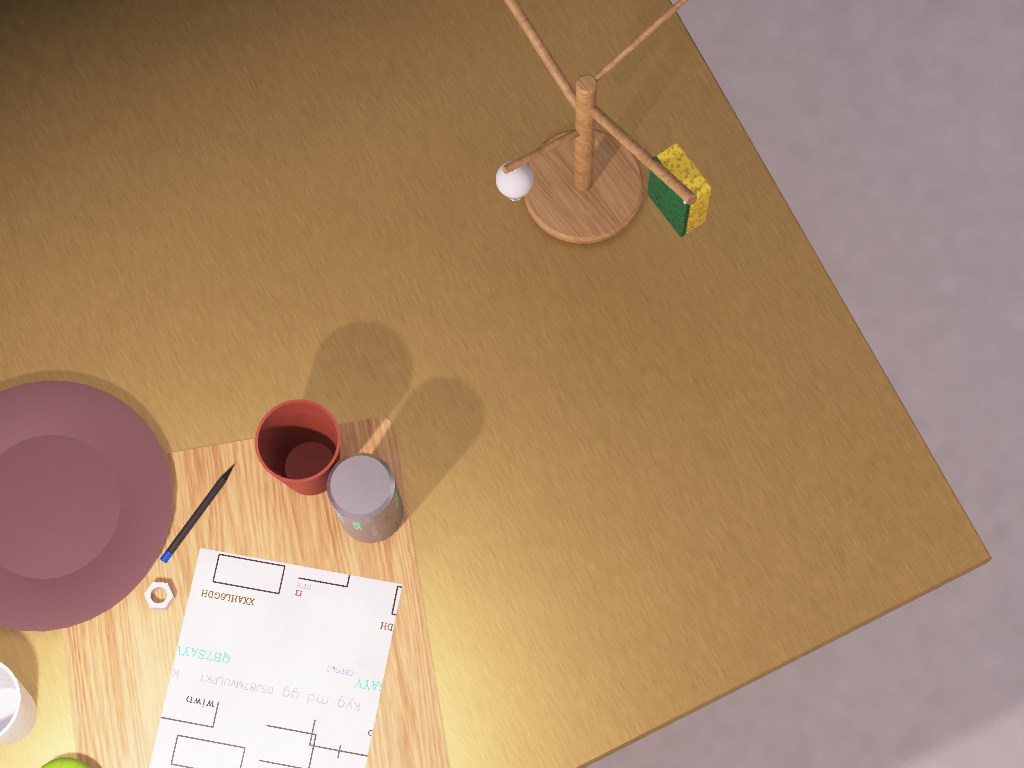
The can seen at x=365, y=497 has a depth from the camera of 1.91 m.
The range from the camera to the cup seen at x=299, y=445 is 2.05 m.
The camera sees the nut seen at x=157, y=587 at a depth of 2.00 m.
